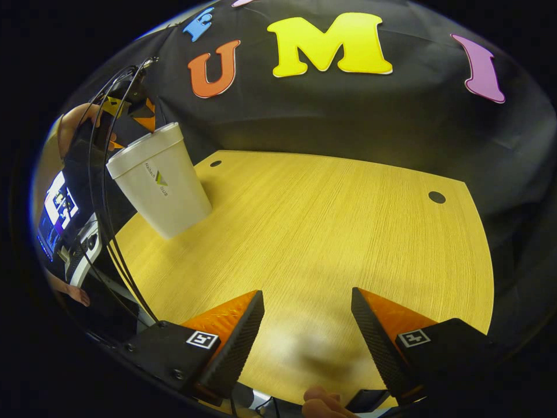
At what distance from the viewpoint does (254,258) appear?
14.49 inches

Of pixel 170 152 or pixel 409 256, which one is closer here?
pixel 409 256

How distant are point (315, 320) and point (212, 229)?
1.130ft

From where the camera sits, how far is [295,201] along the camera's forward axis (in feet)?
1.583

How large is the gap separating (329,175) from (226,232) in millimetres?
353

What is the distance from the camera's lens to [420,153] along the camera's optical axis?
0.429 m

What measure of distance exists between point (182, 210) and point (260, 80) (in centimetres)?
53.4

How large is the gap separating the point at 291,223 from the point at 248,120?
0.522 meters

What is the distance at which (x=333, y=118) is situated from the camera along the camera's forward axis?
50.0cm

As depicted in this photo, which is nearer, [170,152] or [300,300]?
[300,300]

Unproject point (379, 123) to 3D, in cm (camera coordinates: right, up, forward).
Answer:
(28.7, 29.6, 43.5)

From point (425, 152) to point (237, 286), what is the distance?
0.654m

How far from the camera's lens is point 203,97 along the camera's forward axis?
648mm

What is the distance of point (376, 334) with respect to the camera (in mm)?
72

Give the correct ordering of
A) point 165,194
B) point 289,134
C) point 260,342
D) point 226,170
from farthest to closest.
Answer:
point 226,170 → point 289,134 → point 165,194 → point 260,342

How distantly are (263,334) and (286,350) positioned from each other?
5.1cm

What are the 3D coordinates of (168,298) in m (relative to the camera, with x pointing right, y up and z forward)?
(-0.263, -0.221, 0.320)

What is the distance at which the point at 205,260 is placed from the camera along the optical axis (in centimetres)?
38.6

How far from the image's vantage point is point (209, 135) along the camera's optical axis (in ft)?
2.721

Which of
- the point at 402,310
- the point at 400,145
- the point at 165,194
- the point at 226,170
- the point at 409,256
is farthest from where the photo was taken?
the point at 226,170

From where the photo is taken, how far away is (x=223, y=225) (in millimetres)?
462

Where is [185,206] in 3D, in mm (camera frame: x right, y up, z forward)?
(-248, 8, 449)

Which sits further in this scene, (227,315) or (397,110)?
(397,110)
